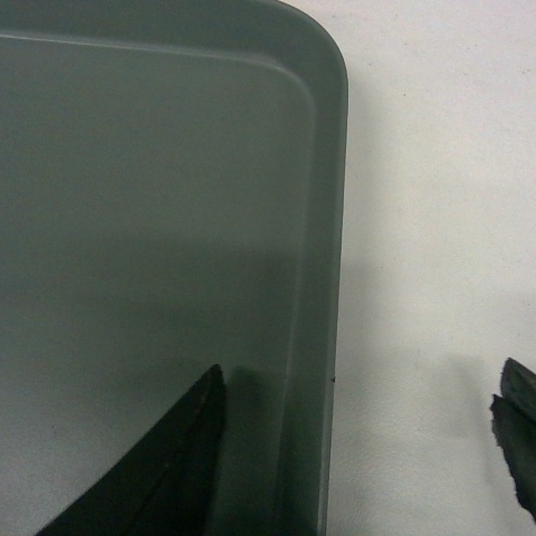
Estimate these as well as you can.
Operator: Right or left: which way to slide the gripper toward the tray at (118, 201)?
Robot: left
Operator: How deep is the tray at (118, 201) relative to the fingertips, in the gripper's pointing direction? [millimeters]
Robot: 41 millimeters
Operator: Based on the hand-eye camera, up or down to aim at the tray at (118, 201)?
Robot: up
